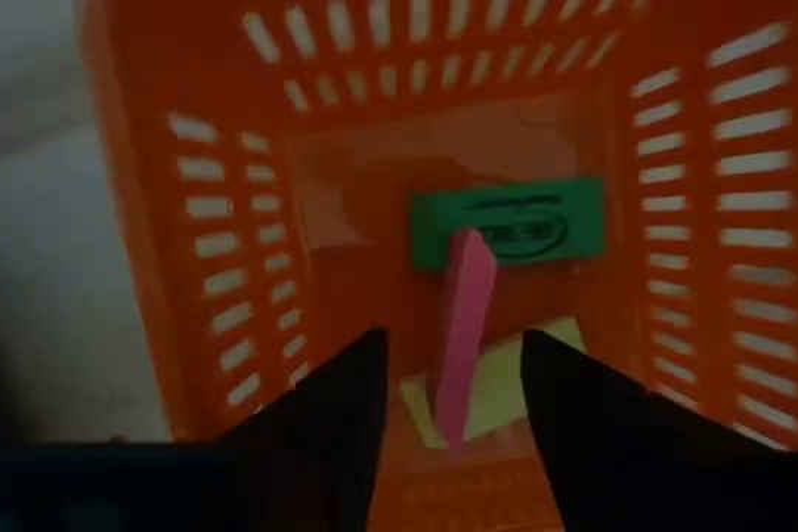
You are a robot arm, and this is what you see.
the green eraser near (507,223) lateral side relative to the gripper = right
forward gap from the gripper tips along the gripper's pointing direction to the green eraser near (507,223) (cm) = 2
